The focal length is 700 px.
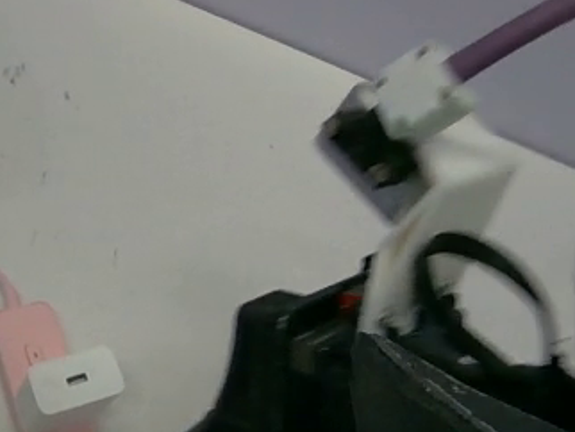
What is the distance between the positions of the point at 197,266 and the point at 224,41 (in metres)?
0.266

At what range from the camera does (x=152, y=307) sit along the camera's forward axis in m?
0.531

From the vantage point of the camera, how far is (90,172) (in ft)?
1.860

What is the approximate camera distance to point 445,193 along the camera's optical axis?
0.195m

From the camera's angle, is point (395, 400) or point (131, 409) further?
point (131, 409)

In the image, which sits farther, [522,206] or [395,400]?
[522,206]

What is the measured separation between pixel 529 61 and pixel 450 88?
2.097 feet

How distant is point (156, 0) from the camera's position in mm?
707

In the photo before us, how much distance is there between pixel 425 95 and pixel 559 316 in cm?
62.5

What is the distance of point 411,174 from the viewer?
196mm

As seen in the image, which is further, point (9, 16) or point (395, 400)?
point (9, 16)

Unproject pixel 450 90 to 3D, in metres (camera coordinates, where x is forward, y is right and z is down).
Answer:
(0.185, 0.040, -0.031)

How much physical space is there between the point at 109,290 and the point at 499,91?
50.2 cm

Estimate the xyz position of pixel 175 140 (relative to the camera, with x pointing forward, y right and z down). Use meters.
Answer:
(0.627, -0.101, -0.068)

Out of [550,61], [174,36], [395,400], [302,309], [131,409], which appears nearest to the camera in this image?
[395,400]

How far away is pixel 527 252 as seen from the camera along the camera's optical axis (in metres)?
0.777

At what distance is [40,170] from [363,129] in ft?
1.344

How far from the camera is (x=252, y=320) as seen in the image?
0.634 ft

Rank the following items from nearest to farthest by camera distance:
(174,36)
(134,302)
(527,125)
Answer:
(134,302), (174,36), (527,125)

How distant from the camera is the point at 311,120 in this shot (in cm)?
72.4

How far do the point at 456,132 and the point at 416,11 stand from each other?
563mm

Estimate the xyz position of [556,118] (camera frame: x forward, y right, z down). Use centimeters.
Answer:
(84.3, 29.5, -10.7)

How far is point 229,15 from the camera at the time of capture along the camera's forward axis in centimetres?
74.2
